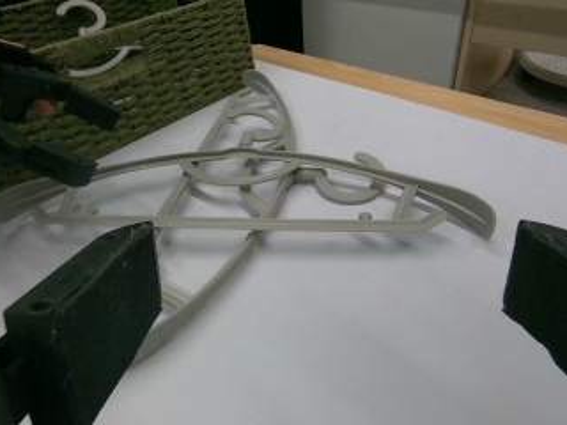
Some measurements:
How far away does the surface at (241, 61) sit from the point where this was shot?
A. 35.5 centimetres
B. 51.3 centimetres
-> B
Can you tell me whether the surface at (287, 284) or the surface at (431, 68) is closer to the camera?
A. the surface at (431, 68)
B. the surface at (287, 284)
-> B
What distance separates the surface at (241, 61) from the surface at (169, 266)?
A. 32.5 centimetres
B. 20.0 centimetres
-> A
